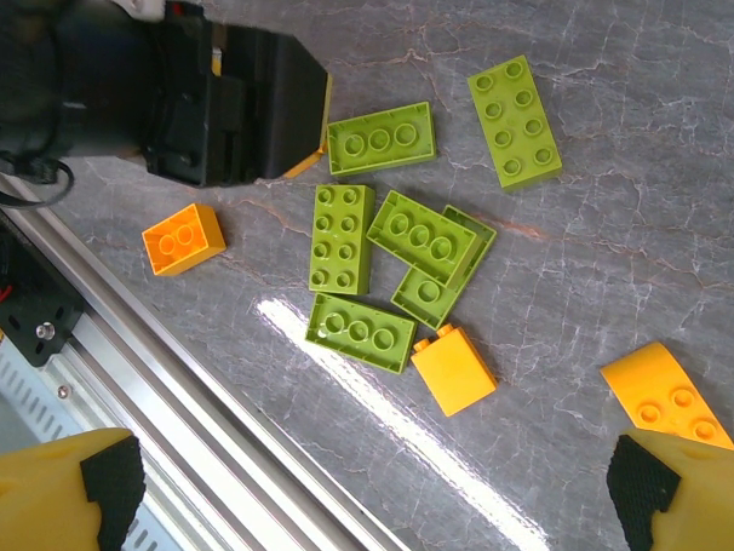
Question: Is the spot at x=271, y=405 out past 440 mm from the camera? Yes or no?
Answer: No.

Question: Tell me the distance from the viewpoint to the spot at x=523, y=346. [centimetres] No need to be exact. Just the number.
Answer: 26

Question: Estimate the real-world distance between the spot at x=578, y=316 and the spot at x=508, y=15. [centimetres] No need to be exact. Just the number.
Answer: 17

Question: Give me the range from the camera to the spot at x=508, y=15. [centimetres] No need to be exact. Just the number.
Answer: 27

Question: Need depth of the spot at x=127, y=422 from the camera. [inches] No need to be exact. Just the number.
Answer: 14

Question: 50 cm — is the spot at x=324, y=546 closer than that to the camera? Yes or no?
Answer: Yes.

